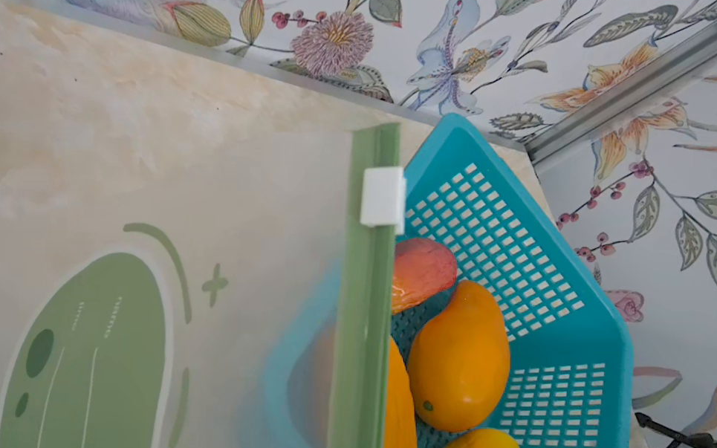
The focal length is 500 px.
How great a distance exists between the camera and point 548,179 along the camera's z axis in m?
0.899

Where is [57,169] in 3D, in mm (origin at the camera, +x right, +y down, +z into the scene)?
(-197, -34, 299)

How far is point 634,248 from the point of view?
80.6cm

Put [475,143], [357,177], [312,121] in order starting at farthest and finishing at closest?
1. [312,121]
2. [475,143]
3. [357,177]

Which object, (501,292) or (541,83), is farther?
(541,83)

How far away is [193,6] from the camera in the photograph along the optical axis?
437mm

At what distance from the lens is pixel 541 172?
0.907 metres

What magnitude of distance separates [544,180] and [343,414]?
2.879ft

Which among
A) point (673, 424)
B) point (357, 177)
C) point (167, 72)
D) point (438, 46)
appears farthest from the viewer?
point (673, 424)

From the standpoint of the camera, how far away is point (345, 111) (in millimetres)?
559

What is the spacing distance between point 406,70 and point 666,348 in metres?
0.504

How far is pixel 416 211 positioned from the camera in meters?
0.523

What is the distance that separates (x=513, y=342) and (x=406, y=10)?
0.331m

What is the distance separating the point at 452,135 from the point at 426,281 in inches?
4.84

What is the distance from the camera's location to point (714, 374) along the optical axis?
731 mm

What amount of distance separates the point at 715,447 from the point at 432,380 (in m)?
0.402

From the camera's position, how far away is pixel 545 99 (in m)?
0.795

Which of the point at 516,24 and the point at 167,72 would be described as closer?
the point at 167,72

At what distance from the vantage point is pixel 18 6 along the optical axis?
1.086 ft

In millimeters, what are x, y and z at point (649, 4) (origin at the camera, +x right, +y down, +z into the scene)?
(319, -230, 675)

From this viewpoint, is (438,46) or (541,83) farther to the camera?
(541,83)

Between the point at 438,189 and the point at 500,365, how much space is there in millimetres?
164

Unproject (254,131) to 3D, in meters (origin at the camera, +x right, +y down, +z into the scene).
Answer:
(-0.095, -0.077, 0.445)
